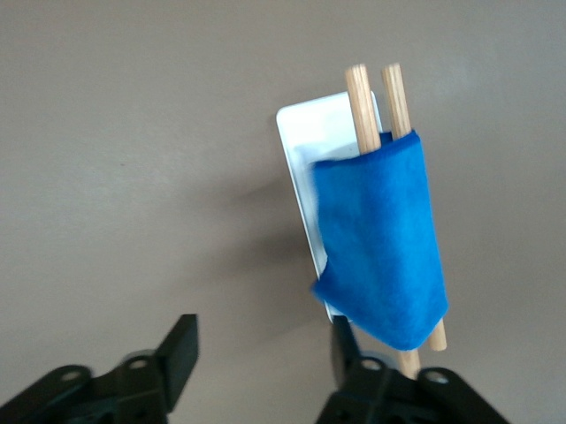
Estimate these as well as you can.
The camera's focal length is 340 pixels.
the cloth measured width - 9.3 cm.
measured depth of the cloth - 25.6 cm.
